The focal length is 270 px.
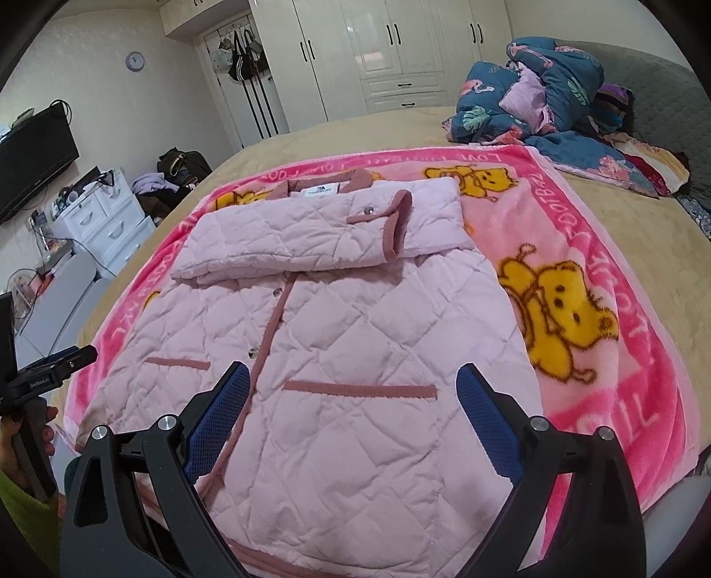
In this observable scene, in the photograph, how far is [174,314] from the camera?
37.4 centimetres

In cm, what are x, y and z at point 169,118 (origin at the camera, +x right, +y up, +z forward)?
(-182.2, 171.8, 181.3)

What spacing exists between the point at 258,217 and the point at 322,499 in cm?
41.5

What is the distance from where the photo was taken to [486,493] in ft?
0.438

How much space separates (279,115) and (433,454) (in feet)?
11.647

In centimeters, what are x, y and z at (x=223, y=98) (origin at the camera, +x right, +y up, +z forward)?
(-162.7, 242.7, 247.4)

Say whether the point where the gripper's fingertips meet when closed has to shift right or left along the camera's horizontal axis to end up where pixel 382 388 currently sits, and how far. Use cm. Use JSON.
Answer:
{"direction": "right", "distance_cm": 2.5}

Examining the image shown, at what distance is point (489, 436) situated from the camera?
7.6cm

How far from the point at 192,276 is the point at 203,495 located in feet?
1.162

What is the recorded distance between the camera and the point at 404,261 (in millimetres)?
343

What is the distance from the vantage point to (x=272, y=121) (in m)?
2.777

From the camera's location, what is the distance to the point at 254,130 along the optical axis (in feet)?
9.389

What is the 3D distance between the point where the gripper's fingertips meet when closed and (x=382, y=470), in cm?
10.8

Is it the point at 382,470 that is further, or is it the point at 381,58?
the point at 381,58

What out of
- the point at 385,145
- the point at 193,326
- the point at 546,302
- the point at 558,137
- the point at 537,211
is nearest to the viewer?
the point at 546,302

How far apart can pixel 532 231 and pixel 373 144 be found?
735mm

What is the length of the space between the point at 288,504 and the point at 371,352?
0.533 ft

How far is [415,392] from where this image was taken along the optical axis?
8.63 inches

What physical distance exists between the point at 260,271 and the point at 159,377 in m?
0.211

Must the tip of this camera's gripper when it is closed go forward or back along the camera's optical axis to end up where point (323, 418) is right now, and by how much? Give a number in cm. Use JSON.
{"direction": "forward", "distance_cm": 8.8}

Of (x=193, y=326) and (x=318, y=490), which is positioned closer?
(x=318, y=490)

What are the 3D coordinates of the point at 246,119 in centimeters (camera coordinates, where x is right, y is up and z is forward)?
(-134.8, 217.7, 273.8)

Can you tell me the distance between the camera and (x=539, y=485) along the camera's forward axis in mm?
42

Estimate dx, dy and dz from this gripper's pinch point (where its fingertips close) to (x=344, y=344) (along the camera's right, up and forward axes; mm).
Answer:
(-11, -17, 147)

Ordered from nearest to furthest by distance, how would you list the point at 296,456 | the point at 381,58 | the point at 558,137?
1. the point at 296,456
2. the point at 558,137
3. the point at 381,58

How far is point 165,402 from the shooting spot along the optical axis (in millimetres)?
249

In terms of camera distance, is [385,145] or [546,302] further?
[385,145]
